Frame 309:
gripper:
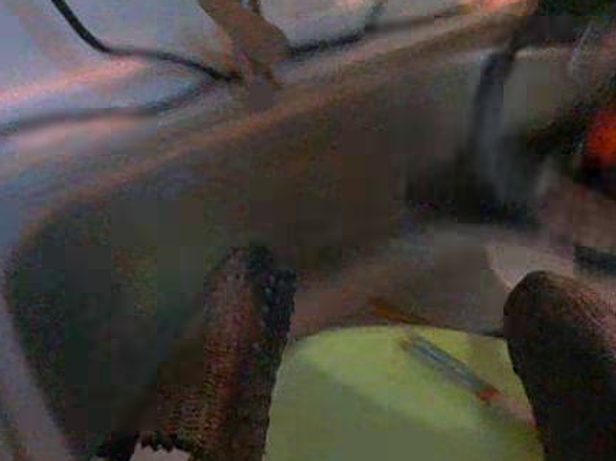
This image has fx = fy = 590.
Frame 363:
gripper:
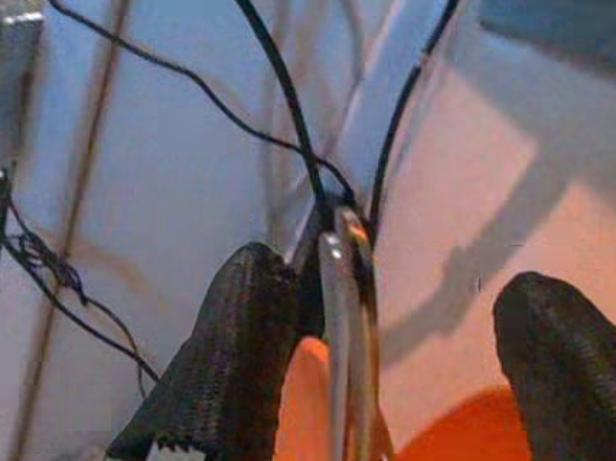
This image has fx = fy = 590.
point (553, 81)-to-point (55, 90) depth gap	15.9 centimetres
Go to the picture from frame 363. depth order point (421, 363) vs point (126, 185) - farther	Point (126, 185)
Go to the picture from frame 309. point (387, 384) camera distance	35.0 centimetres
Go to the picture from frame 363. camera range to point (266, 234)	42.5 centimetres
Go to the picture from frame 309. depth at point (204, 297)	8.2 centimetres
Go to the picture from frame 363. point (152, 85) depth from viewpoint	37.7 centimetres
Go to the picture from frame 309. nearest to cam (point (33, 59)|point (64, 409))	Point (64, 409)
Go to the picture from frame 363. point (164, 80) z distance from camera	37.5 centimetres
